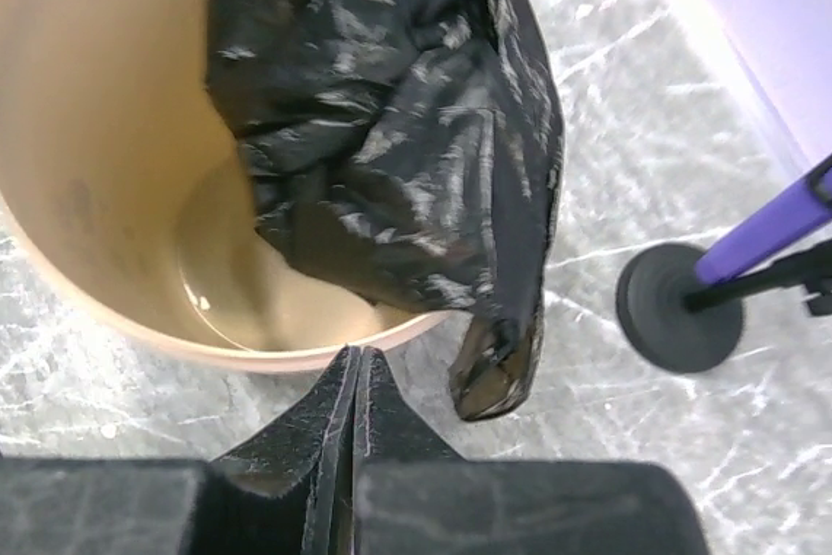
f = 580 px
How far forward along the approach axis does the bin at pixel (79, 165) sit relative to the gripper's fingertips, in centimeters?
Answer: 16.0cm.
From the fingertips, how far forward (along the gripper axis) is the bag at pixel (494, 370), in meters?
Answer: 0.043m.
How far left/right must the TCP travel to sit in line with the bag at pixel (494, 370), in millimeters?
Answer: Right 51mm.
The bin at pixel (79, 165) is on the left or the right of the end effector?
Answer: Left.
